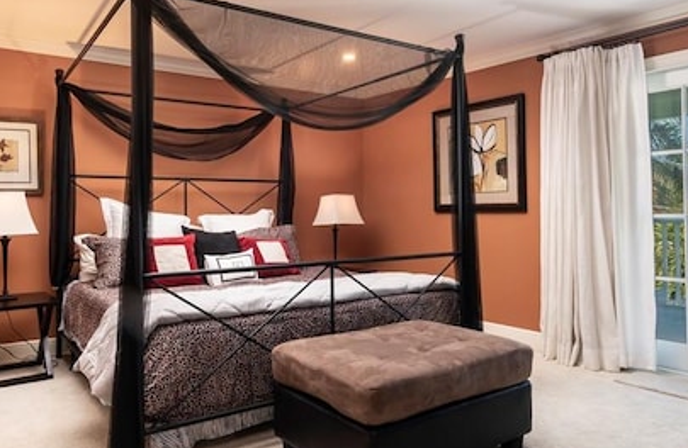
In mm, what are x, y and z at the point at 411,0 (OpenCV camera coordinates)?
(408, -1371, 3360)

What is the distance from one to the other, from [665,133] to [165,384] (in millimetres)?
3455

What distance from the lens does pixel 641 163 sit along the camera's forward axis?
3706 millimetres

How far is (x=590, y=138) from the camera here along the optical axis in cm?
384

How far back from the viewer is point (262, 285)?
3.24 meters

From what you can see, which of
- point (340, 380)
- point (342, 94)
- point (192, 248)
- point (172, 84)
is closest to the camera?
point (340, 380)

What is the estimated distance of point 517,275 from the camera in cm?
449

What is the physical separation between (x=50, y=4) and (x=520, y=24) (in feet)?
10.1

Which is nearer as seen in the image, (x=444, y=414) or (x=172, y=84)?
(x=444, y=414)

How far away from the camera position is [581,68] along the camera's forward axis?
3847 mm

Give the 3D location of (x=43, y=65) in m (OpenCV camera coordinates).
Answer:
(-2.25, -1.19, 3.90)

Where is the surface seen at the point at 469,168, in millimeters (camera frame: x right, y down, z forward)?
(720, -325, 3254)

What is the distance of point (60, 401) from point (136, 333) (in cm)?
132

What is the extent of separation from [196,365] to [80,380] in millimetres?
1501

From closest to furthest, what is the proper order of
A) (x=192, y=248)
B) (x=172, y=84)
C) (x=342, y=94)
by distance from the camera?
(x=342, y=94) → (x=192, y=248) → (x=172, y=84)

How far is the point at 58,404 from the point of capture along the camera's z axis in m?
3.01

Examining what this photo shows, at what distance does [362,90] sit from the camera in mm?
2738

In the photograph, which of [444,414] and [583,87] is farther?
[583,87]

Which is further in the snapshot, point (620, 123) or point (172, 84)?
point (172, 84)

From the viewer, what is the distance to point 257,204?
4.89 meters

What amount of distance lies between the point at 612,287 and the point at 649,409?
904 millimetres

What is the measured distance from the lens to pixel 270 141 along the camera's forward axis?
4978 millimetres

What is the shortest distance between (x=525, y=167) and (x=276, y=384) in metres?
2.82
